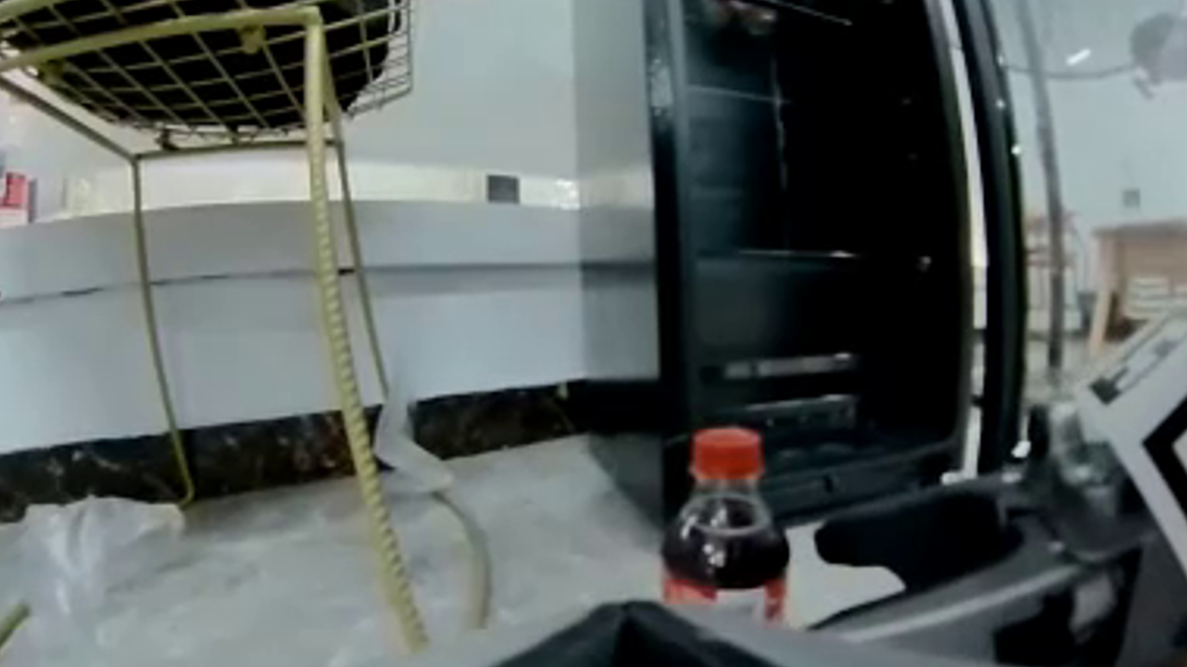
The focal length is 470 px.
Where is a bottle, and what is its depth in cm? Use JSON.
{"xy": [728, 533], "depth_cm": 19.0}
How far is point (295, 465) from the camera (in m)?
0.562
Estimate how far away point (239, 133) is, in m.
0.381
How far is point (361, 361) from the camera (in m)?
0.602
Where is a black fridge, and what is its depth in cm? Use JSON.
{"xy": [809, 108], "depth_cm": 61.7}
